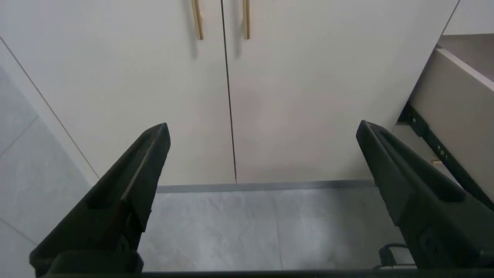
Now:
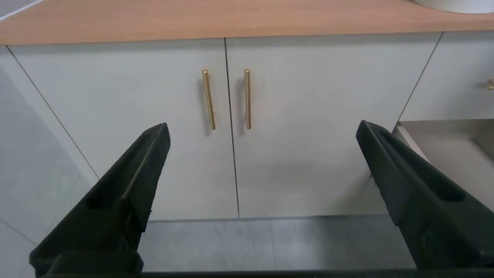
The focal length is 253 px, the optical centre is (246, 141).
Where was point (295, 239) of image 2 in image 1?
[302, 211]
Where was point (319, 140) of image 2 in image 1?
[338, 65]
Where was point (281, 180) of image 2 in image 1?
[287, 128]
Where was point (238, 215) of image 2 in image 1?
[235, 181]
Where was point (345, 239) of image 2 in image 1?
[361, 210]
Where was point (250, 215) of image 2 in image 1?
[250, 179]
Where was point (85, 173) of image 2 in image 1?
[41, 112]
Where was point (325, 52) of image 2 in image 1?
out of view
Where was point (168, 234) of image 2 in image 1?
[154, 206]
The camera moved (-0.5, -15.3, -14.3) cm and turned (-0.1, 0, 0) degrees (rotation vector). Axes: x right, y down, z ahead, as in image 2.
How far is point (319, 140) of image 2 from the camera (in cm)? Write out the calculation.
In image 1: (338, 65)
Lens distortion: small
Without the rotation = (338, 65) rotated by (0.1, 0, 0) degrees = (338, 65)
Disparity in y = 65 − 140 = -75 px
Pixels from centre = 65 − 141 = -76 px
Depth = (focal length × move down − pixels from centre × move ahead) ÷ disparity = (253 × (-15.3) − (-76) × (-14.3)) ÷ (-75) = (-3870.9 − 1086.8) ÷ (-75) = -4957.7 ÷ (-75) = 66.1 cm
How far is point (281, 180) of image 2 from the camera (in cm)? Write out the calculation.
In image 1: (287, 128)
Lens distortion: small
Without the rotation = (287, 128) rotated by (0.1, 0, 0) degrees = (287, 128)
Disparity in y = 128 − 180 = -52 px
Pixels from centre = 128 − 141 = -13 px
Depth = (focal length × move down − pixels from centre × move ahead) ÷ disparity = (253 × (-15.3) − (-13) × (-14.3)) ÷ (-52) = (-3870.9 − 185.9) ÷ (-52) = -4056.8 ÷ (-52) = 78.0 cm
